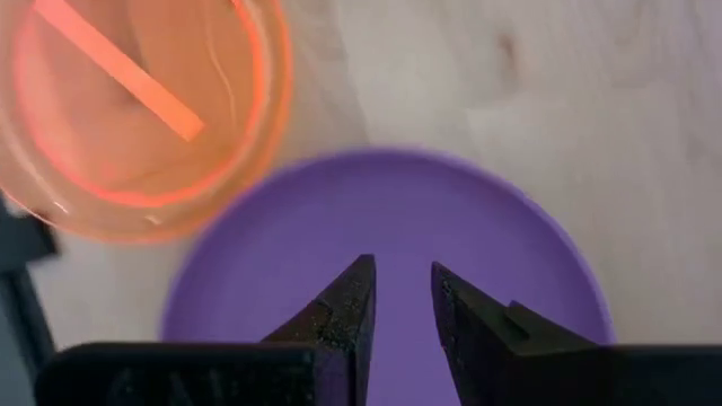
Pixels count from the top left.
Relative to where the hand is now, is the purple plate @ [452, 236] left or right?
right

Depth to the purple plate @ [452, 236], please. (in inches)
6.7 inches

